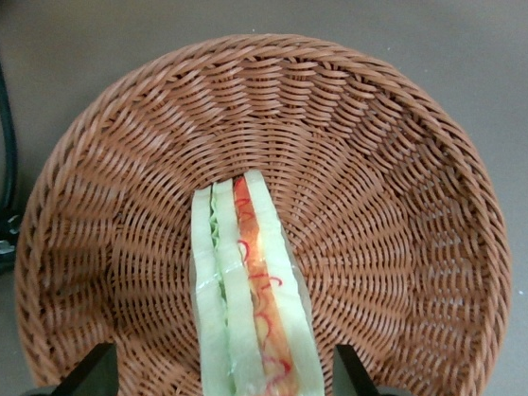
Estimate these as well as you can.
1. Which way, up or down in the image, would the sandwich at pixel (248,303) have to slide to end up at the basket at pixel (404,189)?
up
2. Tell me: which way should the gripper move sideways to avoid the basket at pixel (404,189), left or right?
left
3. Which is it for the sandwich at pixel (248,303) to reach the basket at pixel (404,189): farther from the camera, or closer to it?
farther
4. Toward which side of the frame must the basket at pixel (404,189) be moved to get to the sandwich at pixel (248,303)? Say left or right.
left
